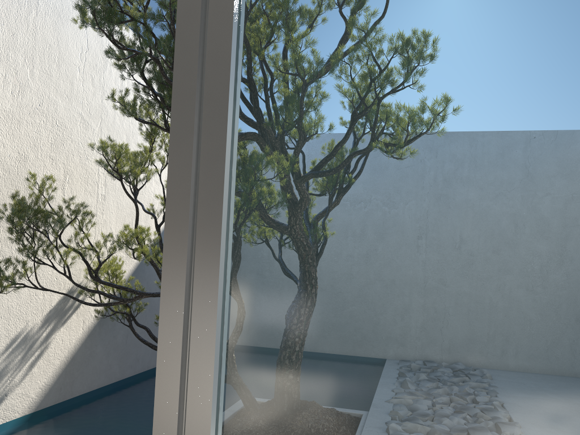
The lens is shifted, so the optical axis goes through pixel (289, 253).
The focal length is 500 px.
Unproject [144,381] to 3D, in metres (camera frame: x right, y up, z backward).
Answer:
(-1.32, -1.16, -4.54)

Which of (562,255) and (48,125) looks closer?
(562,255)

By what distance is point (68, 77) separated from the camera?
3.54m

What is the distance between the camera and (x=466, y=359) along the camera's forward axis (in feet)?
1.00

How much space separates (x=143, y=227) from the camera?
9.80 ft

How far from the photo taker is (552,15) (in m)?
0.30

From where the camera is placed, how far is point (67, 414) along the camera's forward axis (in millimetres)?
3504

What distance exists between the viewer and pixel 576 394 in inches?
11.4

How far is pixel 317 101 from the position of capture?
0.33 m

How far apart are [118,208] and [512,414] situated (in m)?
4.23

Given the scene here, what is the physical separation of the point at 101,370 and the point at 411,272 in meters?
4.19

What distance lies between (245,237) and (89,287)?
152 inches

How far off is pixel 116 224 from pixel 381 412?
417 centimetres

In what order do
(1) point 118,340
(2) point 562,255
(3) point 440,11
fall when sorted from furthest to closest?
1. (1) point 118,340
2. (3) point 440,11
3. (2) point 562,255

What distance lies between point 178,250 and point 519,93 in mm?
237

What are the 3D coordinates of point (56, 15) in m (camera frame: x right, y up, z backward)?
(-1.58, 1.62, -3.40)

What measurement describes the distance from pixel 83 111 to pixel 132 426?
2286mm

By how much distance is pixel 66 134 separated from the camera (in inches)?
140

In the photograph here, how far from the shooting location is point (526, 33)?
30 cm

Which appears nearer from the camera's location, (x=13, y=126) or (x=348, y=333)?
(x=348, y=333)

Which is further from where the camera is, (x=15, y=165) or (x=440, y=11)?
(x=15, y=165)

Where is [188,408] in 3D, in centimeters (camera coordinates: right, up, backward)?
(-7, -10, -33)

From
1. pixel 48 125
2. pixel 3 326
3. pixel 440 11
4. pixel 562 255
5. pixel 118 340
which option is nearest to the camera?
pixel 562 255
